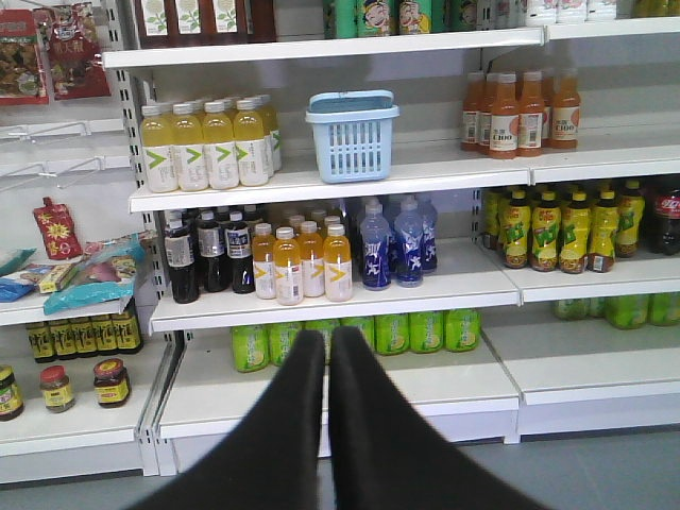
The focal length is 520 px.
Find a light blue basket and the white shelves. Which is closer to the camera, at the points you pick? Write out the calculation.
Light blue basket: pixel (353, 148), depth ≈ 111.8 cm
White shelves: pixel (447, 386), depth ≈ 135.5 cm
Depths: 111.8 < 135.5
Answer: light blue basket
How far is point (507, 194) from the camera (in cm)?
136.7
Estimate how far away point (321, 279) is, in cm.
128.0
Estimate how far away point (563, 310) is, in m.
1.603
